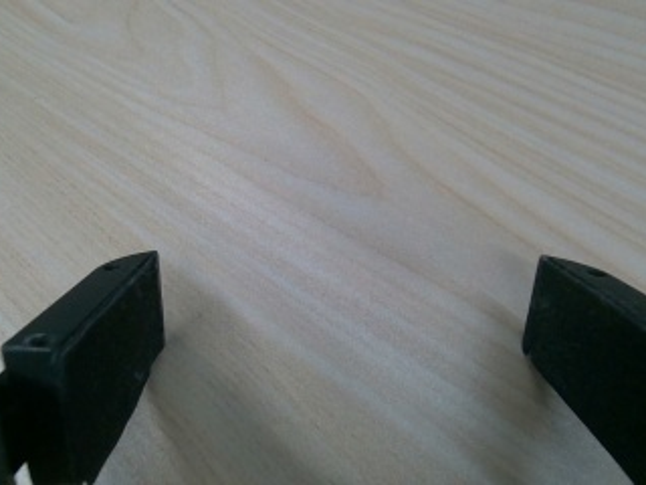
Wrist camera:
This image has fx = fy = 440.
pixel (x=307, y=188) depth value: 12.3 centimetres
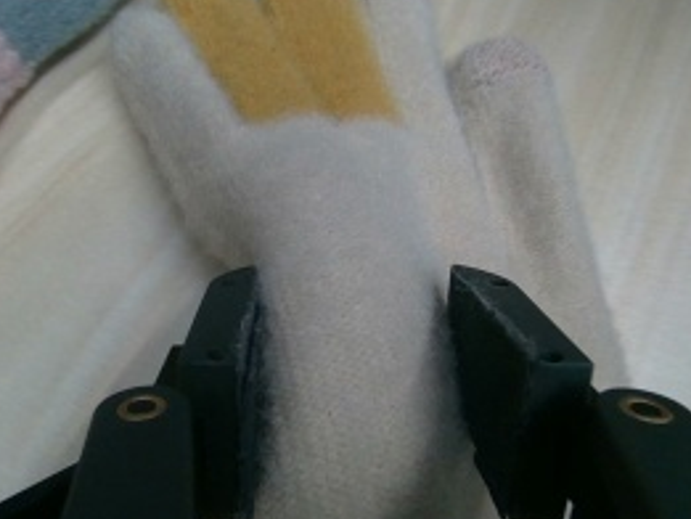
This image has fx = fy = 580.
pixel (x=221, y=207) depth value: 10.2 centimetres
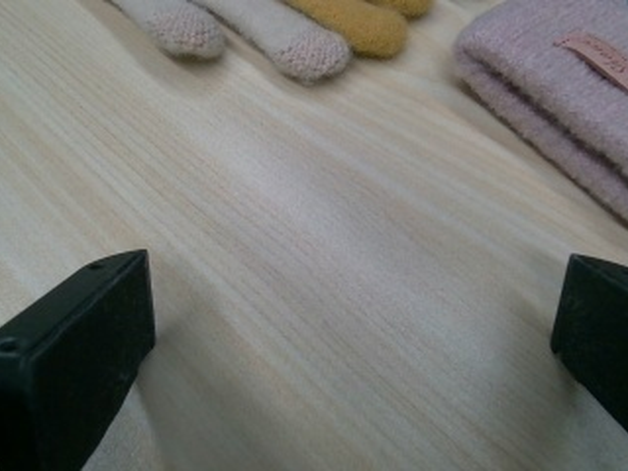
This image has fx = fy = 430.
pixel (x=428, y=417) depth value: 9.1 centimetres
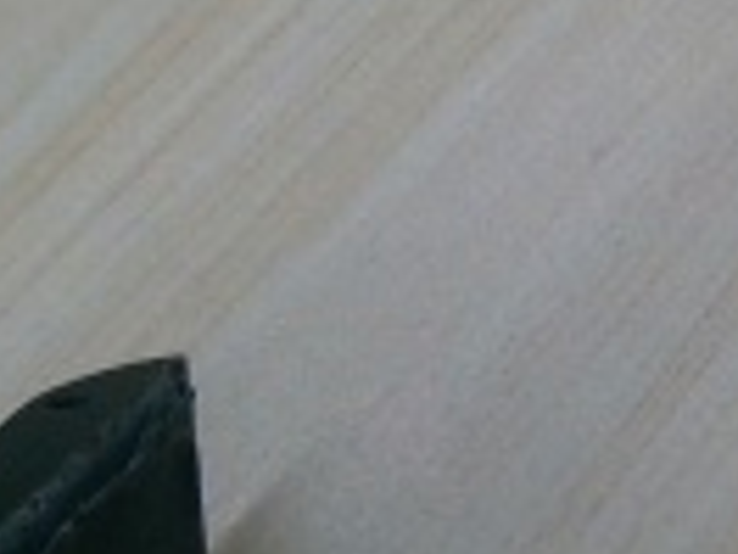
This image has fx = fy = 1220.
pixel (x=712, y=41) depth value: 12.9 centimetres
